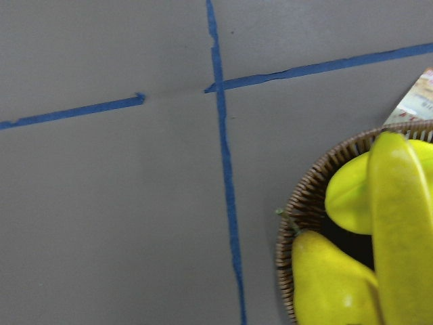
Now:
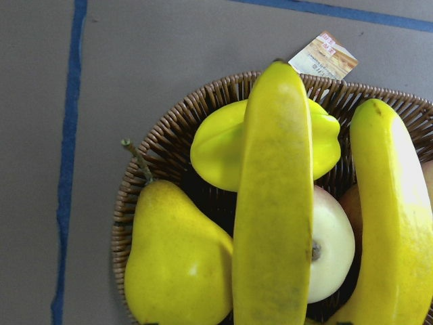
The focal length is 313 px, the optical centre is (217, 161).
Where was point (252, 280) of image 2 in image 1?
[399, 309]
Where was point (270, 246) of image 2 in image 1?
[409, 282]
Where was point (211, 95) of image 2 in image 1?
[333, 158]
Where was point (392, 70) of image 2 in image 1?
out of view
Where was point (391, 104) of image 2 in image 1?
out of view
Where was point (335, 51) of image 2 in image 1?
out of view
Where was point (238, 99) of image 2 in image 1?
[356, 154]
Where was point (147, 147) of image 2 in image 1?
[292, 207]
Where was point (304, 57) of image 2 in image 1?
[412, 98]
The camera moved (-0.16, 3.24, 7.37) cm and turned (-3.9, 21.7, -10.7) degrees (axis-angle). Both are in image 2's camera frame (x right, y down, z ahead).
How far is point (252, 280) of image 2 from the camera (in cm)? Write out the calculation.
Match in image 1: (399, 309)
Lens distortion: small
Corrected for the turn = (399, 309) rotated by (3.9, -21.7, 10.7) degrees = (238, 285)
Parallax in x = 238 - 252 = -14 px
Pixels from centre = 238 - 217 = 21 px
Depth = (focal length × move right - pixels from centre × move ahead) / parallax = (313 × (-0.16) - 21 × 7.37) / (-14) = (-50.08 - 154.77) / (-14) = -204.85 / (-14) = 14.6 cm
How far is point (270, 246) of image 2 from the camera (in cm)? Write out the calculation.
Match in image 1: (409, 282)
Lens distortion: small
Corrected for the turn = (409, 282) rotated by (3.9, -21.7, 10.7) degrees = (250, 263)
Parallax in x = 250 - 270 = -20 px
Pixels from centre = 250 - 217 = 33 px
Depth = (focal length × move right - pixels from centre × move ahead) / parallax = (313 × (-0.16) - 33 × 7.37) / (-20) = (-50.08 - 243.21) / (-20) = -293.29 / (-20) = 14.7 cm
